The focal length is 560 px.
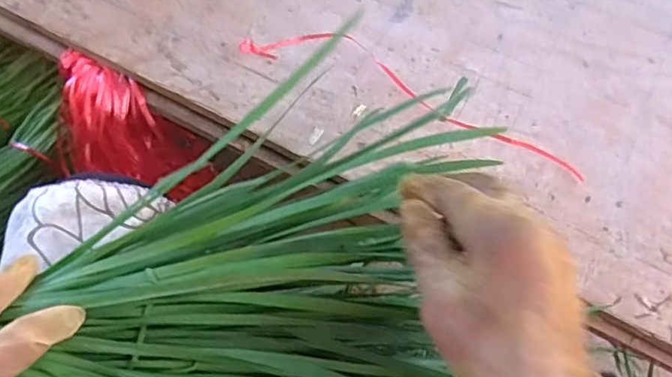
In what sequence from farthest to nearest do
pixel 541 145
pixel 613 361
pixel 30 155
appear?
pixel 613 361, pixel 30 155, pixel 541 145

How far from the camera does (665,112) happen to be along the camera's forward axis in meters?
0.508

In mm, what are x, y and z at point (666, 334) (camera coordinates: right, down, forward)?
(241, 106, 404)

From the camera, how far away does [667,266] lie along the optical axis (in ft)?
1.411

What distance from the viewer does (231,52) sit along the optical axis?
0.519 meters

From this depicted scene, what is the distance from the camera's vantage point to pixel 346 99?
19.74 inches

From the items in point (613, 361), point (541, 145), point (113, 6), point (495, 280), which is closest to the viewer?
point (495, 280)

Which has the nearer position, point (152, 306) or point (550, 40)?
point (152, 306)

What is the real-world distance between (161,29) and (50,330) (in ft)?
1.078

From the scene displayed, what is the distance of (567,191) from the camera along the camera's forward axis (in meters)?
0.457

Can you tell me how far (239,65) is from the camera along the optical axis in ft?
1.684

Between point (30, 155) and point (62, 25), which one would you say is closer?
point (62, 25)

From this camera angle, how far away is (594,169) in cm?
47.0

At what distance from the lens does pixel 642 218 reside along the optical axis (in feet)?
1.469

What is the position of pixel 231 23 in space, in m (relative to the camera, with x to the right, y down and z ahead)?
(-0.100, -0.158, 0.538)

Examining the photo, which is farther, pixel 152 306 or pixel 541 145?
pixel 541 145

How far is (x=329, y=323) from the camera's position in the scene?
1.038ft

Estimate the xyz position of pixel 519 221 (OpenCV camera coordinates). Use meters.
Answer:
(0.077, 0.014, 0.234)

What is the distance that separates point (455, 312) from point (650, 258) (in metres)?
0.278

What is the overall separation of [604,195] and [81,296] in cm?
39.4

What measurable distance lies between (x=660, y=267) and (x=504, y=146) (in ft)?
0.501

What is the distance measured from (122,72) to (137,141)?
6.4 centimetres

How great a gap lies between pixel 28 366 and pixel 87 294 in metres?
0.044
